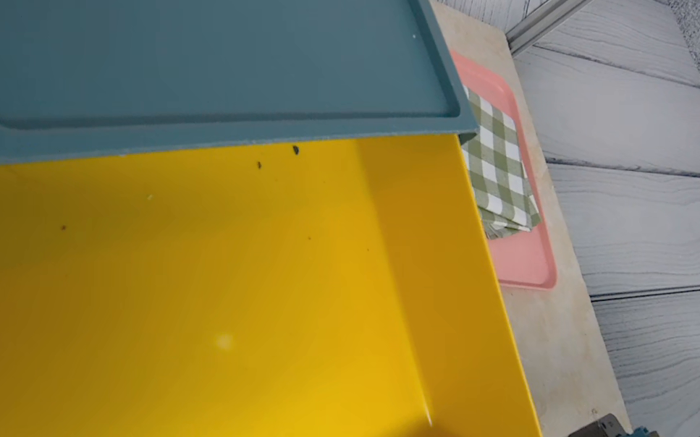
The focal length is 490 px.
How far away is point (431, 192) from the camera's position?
0.726ft

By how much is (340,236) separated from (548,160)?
2.259 feet

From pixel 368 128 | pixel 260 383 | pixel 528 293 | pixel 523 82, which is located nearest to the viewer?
pixel 368 128

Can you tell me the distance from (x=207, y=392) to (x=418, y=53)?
151 millimetres

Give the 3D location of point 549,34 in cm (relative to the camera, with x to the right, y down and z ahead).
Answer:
(32.8, -28.3, 82.5)

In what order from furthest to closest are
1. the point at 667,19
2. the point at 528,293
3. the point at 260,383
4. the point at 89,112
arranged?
the point at 667,19 → the point at 528,293 → the point at 260,383 → the point at 89,112

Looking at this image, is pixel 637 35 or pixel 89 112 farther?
pixel 637 35

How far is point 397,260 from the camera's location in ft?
0.790

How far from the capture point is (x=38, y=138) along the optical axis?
0.096m

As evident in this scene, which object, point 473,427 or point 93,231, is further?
point 473,427

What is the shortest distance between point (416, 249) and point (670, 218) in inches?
24.57

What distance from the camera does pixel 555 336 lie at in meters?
0.623

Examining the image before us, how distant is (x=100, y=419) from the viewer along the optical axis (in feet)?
0.498

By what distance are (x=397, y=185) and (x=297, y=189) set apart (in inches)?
1.91

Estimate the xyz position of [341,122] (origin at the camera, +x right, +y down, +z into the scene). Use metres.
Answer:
(-0.003, -0.028, 0.154)

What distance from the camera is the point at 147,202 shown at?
176 mm

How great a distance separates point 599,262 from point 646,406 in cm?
20.2

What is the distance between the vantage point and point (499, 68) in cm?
75.5

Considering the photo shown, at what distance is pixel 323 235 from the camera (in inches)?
8.80

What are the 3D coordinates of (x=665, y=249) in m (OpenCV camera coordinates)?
(0.443, 0.042, 0.700)

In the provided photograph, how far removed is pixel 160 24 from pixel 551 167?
0.789m

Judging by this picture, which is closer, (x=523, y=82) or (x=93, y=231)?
(x=93, y=231)

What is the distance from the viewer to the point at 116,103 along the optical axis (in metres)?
0.112
